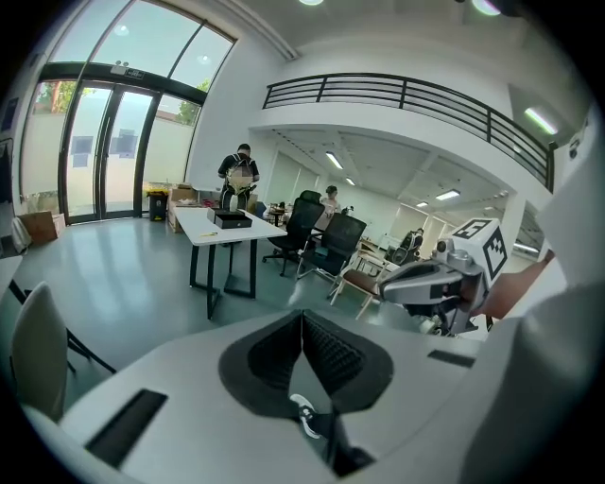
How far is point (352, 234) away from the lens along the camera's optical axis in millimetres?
1764

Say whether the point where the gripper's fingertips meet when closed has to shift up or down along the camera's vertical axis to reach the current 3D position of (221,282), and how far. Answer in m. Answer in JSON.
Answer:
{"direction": "down", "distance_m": 0.416}

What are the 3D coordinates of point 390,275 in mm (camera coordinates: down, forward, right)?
(51, 178, 126)

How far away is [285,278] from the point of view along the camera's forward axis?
1870 millimetres

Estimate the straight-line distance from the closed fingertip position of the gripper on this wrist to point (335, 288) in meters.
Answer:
1.968

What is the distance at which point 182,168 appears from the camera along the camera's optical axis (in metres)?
2.427

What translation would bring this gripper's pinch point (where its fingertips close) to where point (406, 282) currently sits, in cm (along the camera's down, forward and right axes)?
(-0.2, 3.7, 11.9)

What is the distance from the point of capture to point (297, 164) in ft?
16.476

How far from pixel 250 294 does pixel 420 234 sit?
13.727 feet

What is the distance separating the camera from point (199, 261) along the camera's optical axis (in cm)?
160.6

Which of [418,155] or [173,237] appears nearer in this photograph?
[173,237]

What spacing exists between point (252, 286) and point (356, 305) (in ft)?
4.326

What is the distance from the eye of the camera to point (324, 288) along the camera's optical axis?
1.883 metres

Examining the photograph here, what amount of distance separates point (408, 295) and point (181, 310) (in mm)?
1481

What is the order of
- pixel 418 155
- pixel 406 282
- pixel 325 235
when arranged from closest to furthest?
pixel 406 282, pixel 325 235, pixel 418 155

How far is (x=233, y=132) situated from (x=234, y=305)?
3687 millimetres

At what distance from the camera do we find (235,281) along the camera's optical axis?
1508 millimetres

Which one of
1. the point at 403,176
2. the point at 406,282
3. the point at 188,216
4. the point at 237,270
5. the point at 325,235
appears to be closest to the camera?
the point at 406,282

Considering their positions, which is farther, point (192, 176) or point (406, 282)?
point (192, 176)

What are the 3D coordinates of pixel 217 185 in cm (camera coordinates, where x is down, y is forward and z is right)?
(-131.3, 306.2, -202.7)

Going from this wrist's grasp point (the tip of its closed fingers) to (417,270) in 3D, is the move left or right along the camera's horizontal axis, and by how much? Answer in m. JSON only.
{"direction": "right", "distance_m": 0.164}

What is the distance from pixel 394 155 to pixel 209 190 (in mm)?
4201

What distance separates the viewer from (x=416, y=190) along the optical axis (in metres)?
3.883

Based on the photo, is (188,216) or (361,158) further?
(361,158)

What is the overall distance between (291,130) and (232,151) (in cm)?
169.0

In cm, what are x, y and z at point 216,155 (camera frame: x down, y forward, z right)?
(-193.5, 271.0, -195.7)

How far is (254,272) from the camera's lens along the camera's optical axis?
125.3 cm
